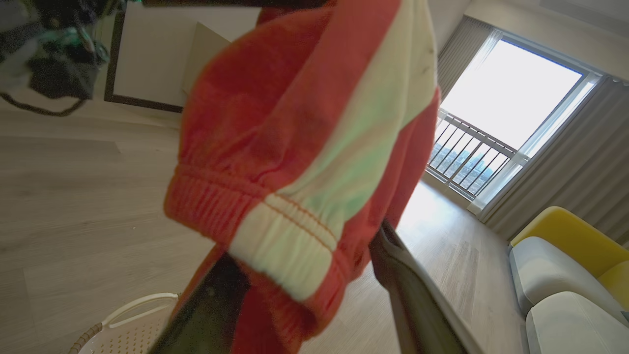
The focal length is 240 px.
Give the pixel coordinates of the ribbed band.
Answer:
(215, 202)

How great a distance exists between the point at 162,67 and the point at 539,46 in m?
3.836

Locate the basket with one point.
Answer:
[132, 325]

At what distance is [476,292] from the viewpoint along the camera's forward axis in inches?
53.91

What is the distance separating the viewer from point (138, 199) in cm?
76.7

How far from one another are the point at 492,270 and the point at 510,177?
6.105 ft

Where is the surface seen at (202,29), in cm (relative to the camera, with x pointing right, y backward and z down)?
(-56.3, -121.9, -75.9)

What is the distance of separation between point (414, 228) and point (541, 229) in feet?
4.835

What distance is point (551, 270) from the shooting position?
1.424 meters

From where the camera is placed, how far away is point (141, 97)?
1.273 meters

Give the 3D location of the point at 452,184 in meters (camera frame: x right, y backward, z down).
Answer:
(1.928, -3.375, 0.089)

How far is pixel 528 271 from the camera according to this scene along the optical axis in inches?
63.71

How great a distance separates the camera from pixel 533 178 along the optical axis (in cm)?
284.2

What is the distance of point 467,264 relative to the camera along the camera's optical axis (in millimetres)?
1655

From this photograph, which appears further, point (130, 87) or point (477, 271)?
point (477, 271)

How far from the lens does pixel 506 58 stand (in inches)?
117.05

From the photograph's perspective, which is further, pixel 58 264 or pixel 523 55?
pixel 523 55

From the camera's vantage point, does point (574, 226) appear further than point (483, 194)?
No

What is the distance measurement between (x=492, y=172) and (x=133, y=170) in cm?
379.6
